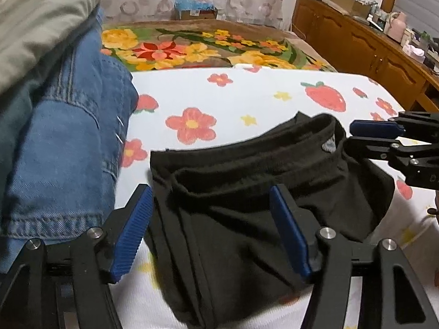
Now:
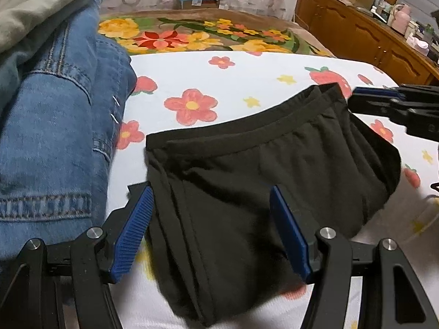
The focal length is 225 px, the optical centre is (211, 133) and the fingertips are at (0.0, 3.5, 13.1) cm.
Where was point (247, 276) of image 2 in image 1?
[246, 286]
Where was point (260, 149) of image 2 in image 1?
[256, 168]
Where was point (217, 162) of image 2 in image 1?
[216, 180]
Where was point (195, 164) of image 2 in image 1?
[197, 183]
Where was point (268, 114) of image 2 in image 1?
[266, 139]
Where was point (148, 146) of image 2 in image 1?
[152, 163]
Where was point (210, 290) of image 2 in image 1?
[211, 299]
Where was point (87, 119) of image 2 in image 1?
[97, 144]
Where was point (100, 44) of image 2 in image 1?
[103, 64]
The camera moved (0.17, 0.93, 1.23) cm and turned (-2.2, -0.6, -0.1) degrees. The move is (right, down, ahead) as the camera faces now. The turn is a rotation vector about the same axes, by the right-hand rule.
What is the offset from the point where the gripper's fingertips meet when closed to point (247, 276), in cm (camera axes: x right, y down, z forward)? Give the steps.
In image 1: (246, 286)
Lens distortion: too large to triangulate
Estimated depth ≈ 11.4 cm
Right of the camera ≈ 2.2 cm
Down from the camera ≈ 8.6 cm
From the fingertips = (right, down, depth) - fingertips = (2.2, 8.6, 11.4) - (0.0, 3.5, 13.1) = (2.2, 5.1, -1.7) cm
Between the fingers? no
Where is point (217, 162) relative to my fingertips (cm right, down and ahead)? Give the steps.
In image 1: (216, 180)
Lens distortion: small
With the camera's turn undone = (216, 180) rotated by (2.2, 0.6, 0.1) degrees = (218, 171)
Parallax in y = 171 - 162 = 9 px, too small to triangulate
Estimated depth ≈ 16.1 cm
Right of the camera = (x - centre x) * depth / focal length = (217 - 211) * 16.1 / 225 = 0.4 cm
Down from the camera = (y - centre y) * depth / focal length = (162 - 133) * 16.1 / 225 = 2.1 cm
From the fingertips = (right, down, depth) - fingertips = (0.4, 2.1, 16.1) - (0.0, 3.5, 13.1) = (0.4, -1.4, 3.0) cm
Between the fingers? no
